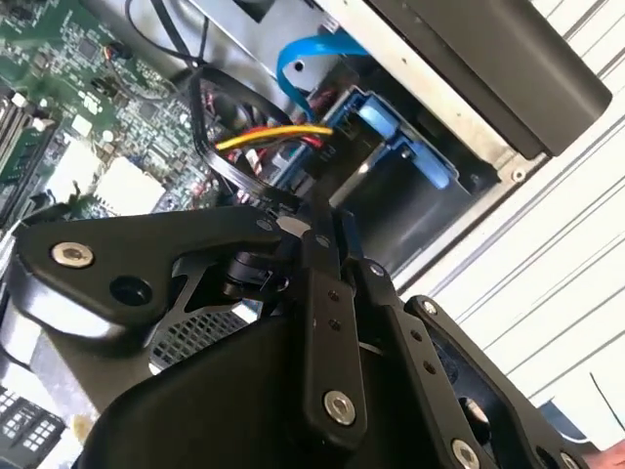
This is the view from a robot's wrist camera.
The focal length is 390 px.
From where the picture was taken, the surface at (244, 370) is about 7 cm away.
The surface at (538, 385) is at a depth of 39 cm.
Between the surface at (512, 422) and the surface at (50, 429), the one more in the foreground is the surface at (512, 422).
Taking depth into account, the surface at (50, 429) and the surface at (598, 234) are 51 cm apart.
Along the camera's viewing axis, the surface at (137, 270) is 7 cm out.
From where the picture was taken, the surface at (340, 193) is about 18 cm away.
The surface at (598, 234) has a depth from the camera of 33 cm.
